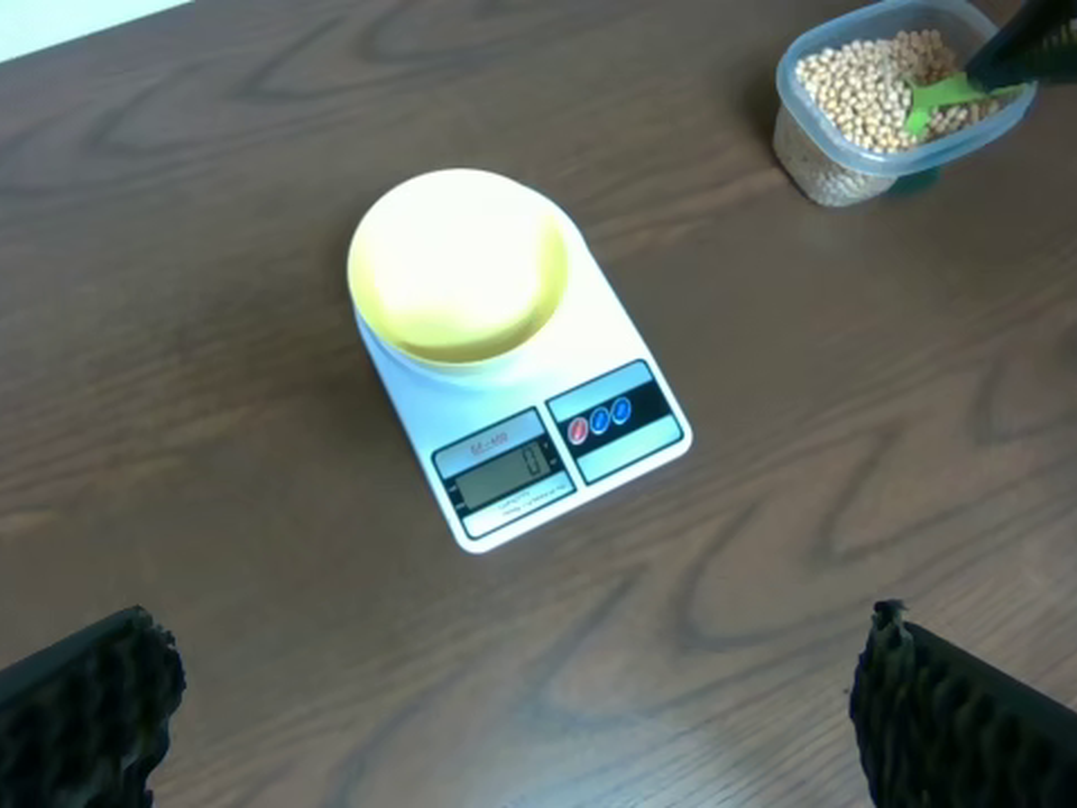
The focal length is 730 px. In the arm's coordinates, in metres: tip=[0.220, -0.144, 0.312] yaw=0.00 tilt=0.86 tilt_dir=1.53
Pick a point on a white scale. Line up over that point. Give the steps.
White scale: at (546, 429)
Going straight down, the gripper lands at: (491, 699)
Offset right in the picture ≈ 0.027 m
Offset up in the picture ≈ 0.145 m
Picture right, in the arm's axes = (cos(yaw), sin(yaw)) = (cos(0.00), sin(0.00)) = (1.000, 0.000)
Picture up, in the arm's axes = (-sin(yaw), cos(yaw)) = (0.000, 1.000)
Move = offset right × picture right + offset up × picture up = 0.027 × (1.000, 0.000) + 0.145 × (0.000, 1.000) = (0.027, 0.145) m
New position = tip + move = (0.220, -0.144) + (0.027, 0.145) = (0.247, 0.001) m
Length of the move = √(0.027² + 0.145²) = 0.147 m
Already lined up (within 0.02 m)? 0.147 ≥ 0.02, so no
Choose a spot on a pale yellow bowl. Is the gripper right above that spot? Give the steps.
Pale yellow bowl: at (461, 245)
Going straight down, the gripper lands at: (491, 699)
Offset right in the picture ≈ -0.026 m
Offset up in the picture ≈ 0.249 m
Picture right, in the arm's axes = (cos(yaw), sin(yaw)) = (cos(0.00), sin(0.00)) = (1.000, 0.000)
Picture up, in the arm's axes = (-sin(yaw), cos(yaw)) = (0.000, 1.000)
Move = offset right × picture right + offset up × picture up = -0.026 × (1.000, 0.000) + 0.249 × (0.000, 1.000) = (-0.026, 0.249) m
New position = tip + move = (0.220, -0.144) + (-0.026, 0.249) = (0.194, 0.105) m
Length of the move = √((-0.026)² + 0.249²) = 0.250 m
Lined up (within 0.02 m)? 0.250 ≥ 0.02, so no
